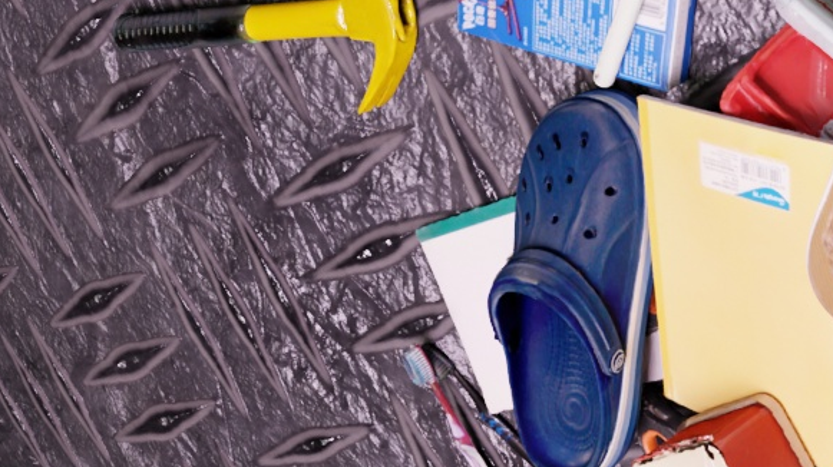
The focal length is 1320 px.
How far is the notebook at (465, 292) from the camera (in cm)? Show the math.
Edges: (431, 222), (509, 412)
Real span ≈ 14.1 cm
Apparent span = sqrt((509 - 431)^2 + (412 - 222)^2) = 205 px
Depth = focal length * real span / apparent span = 1320 * 14.1 / 205 = 90.8 cm
